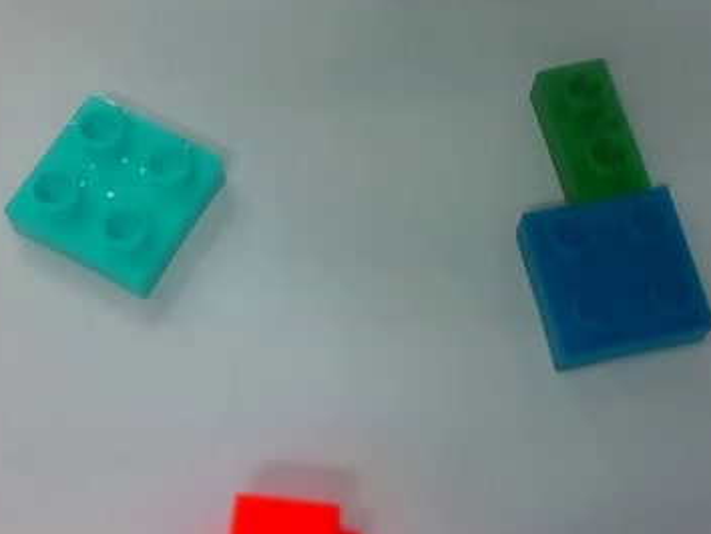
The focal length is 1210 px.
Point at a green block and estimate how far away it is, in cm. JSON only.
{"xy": [585, 129], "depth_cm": 24.9}
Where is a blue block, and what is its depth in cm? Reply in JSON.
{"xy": [617, 286], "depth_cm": 23.7}
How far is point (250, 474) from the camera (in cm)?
22.8
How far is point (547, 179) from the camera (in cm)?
25.6
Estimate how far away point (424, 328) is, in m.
0.242
